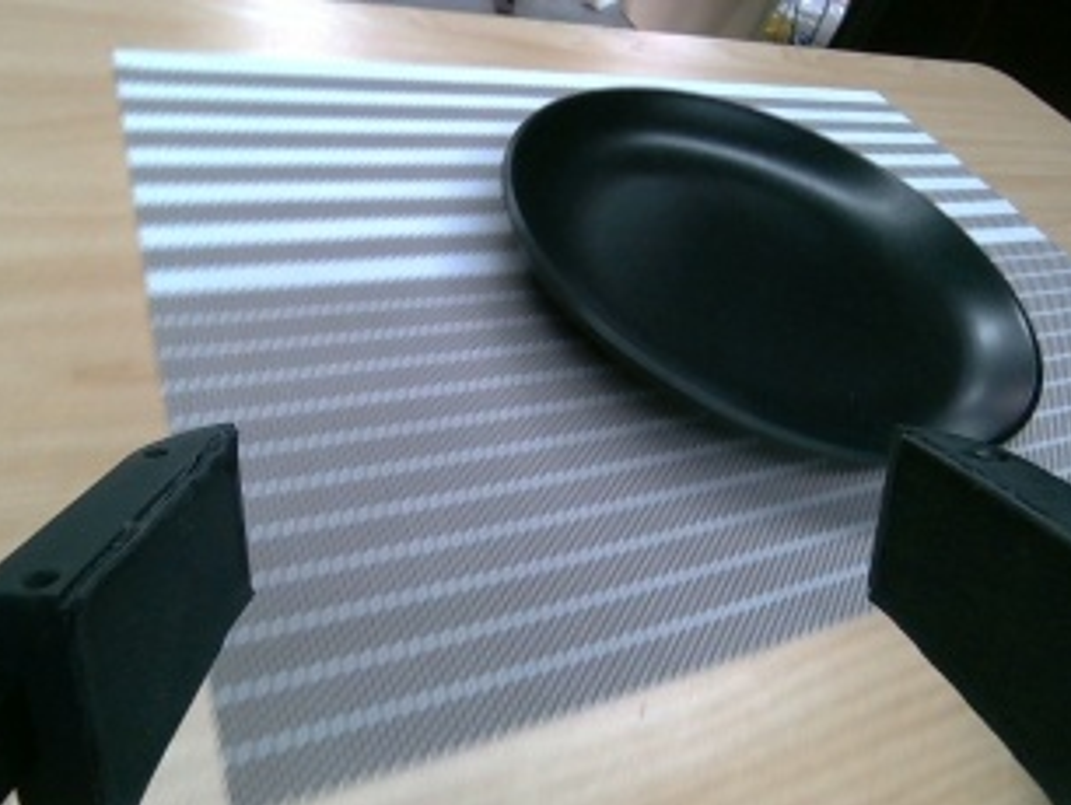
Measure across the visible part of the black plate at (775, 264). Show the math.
True size ≈ 20.8 cm
Opposite edges: (514, 135), (1027, 414)
Size in pixels = √((1027 - 514)² + (414 - 135)²) = 584 px
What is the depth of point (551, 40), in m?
0.42
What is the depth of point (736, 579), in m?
0.22
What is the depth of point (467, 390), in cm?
24.0
